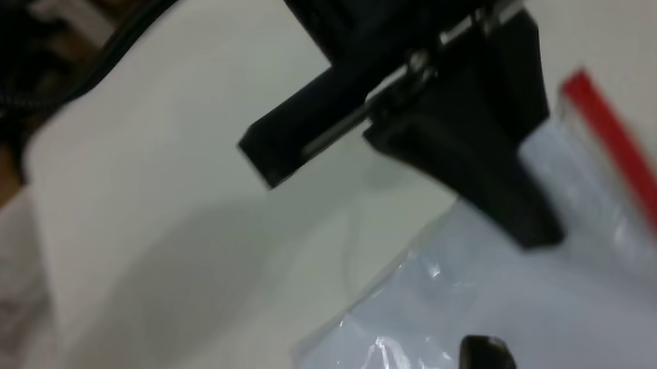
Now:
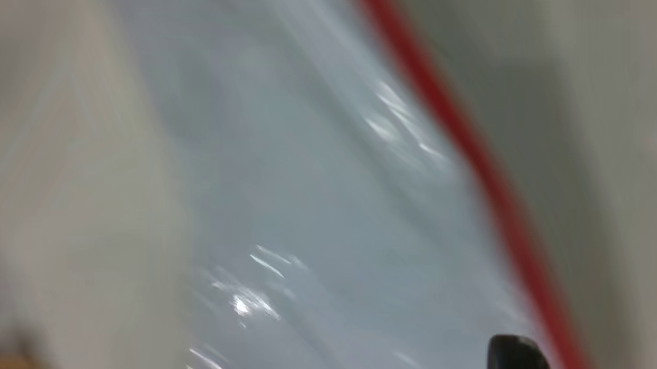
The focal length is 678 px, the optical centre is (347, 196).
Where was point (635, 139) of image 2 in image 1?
out of view
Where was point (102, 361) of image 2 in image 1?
out of view
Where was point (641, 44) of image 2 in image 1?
out of view
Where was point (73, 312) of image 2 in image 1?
out of view
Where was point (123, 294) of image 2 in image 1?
out of view
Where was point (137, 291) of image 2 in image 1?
out of view
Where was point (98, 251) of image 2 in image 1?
out of view
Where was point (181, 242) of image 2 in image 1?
out of view
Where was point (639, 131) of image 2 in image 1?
out of view
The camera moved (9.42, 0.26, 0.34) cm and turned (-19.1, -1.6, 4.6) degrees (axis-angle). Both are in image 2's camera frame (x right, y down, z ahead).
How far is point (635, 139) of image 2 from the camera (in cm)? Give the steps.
Match in image 1: out of view, so can't triangulate
Depth ≈ 26.2 cm
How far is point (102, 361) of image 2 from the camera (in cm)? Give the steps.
Match in image 1: out of view, so can't triangulate
Depth ≈ 41.4 cm
